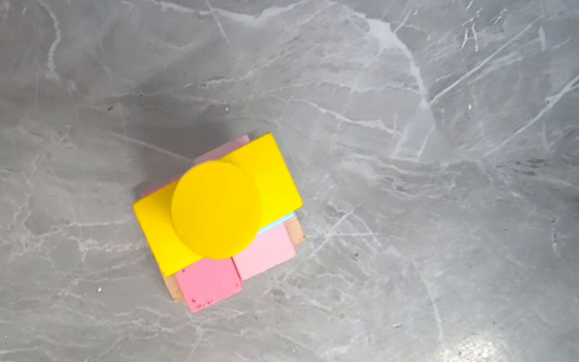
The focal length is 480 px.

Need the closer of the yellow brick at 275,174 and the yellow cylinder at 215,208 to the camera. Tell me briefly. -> It's the yellow cylinder.
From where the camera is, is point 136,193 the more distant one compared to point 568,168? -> no
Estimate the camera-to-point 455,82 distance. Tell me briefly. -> Estimated at 11.1 inches.
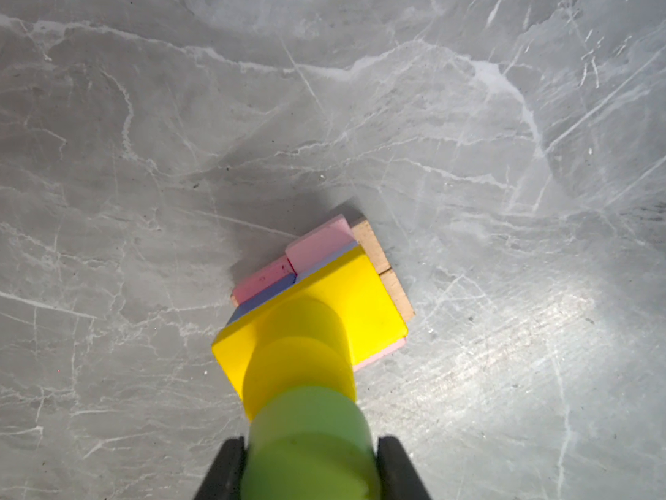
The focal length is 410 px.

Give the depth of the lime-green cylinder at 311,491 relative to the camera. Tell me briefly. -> Its depth is about 3.3 inches.
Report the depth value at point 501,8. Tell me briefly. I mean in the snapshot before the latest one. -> Looks like 11.4 inches.
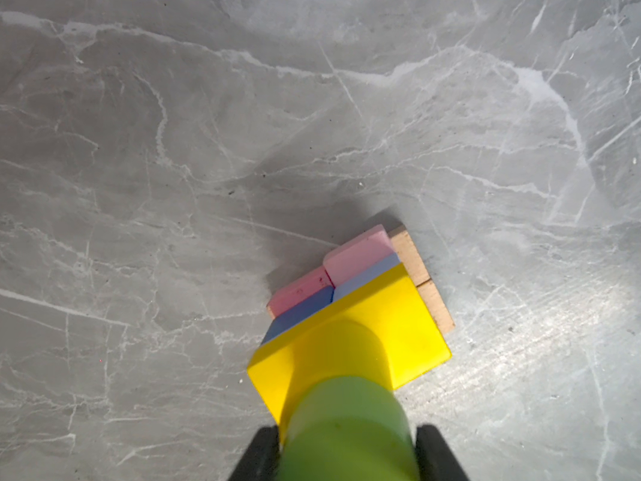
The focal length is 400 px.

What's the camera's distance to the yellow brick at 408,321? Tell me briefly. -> Maybe 5.0 inches.
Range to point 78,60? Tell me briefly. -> It's 7.7 inches away.
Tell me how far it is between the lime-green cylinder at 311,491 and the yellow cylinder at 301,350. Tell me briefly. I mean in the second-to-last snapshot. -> Best guess: 1.2 inches.
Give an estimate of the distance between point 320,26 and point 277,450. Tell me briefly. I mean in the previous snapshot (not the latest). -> Roughly 6.8 inches in a straight line.
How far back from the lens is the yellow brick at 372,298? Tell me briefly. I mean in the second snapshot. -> Around 5.4 inches.
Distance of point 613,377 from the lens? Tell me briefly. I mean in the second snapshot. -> Around 8.8 inches.
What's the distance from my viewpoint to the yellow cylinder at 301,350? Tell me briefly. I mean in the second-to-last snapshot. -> Roughly 4.2 inches.
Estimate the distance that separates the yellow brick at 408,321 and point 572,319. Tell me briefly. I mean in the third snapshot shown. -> Somewhere around 4.7 inches.
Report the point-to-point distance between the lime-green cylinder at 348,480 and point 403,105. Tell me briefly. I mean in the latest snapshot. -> Close to 5.8 inches.
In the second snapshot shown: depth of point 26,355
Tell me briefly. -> Its depth is about 8.6 inches.
